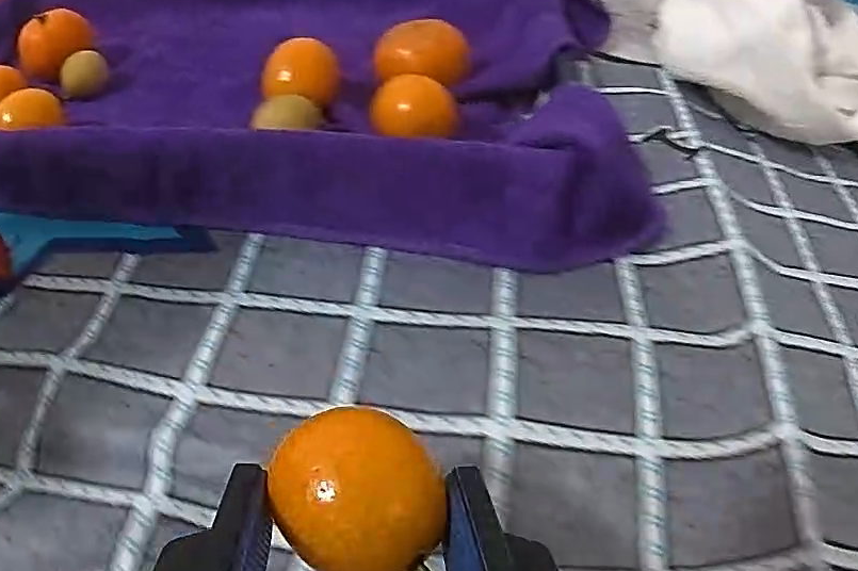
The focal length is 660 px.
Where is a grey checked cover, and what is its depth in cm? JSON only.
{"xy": [677, 412], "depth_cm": 16.7}
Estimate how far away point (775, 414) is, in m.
0.158
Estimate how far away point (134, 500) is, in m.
0.157
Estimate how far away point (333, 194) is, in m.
0.213
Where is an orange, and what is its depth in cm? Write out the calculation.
Pixel: (352, 485)
Edges: (289, 543), (425, 450)
Apparent span = sqrt((425 - 289)**2 + (543 - 450)**2) = 165 px
Actual span ~ 2.8 cm
Depth = focal length * actual span / apparent span = 660 * 2.8 / 165 = 11.2 cm
